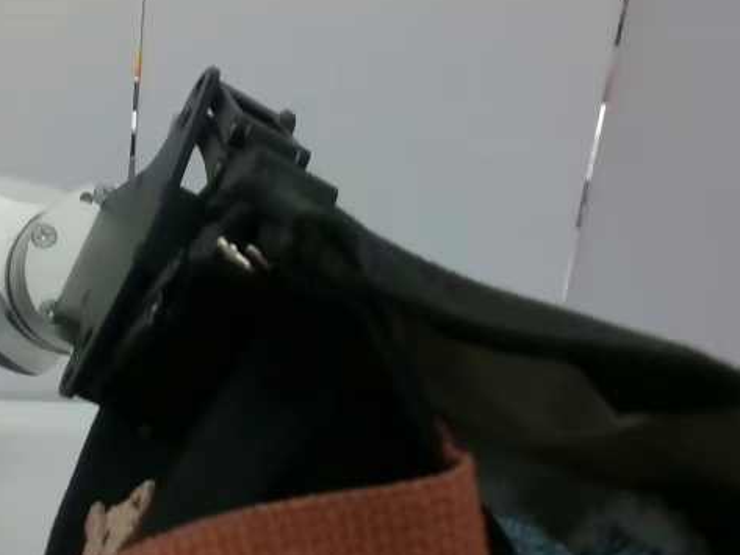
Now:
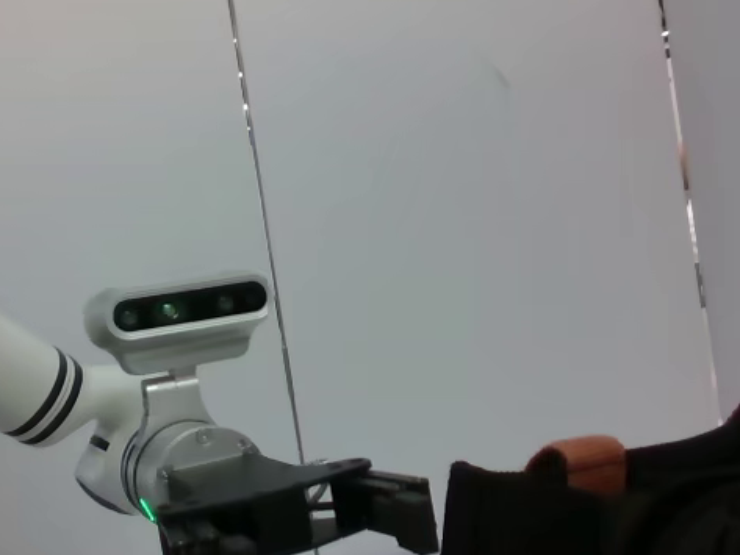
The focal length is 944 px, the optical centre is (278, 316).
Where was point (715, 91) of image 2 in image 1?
[670, 2]
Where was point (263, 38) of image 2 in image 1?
out of view
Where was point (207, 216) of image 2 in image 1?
out of view
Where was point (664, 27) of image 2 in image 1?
out of view
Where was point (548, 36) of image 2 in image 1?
out of view
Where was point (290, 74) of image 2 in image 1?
out of view
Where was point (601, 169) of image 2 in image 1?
[526, 52]
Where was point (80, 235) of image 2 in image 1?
out of view
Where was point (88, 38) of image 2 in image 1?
out of view
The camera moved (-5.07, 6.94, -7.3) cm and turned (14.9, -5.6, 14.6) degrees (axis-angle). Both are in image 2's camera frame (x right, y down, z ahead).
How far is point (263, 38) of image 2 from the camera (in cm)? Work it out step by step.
Same point in image 1: out of view, so can't triangulate
Depth by eye ≈ 85.2 cm
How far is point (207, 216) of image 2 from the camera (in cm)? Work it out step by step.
Same point in image 1: out of view, so can't triangulate
Depth by eye ≈ 84.3 cm
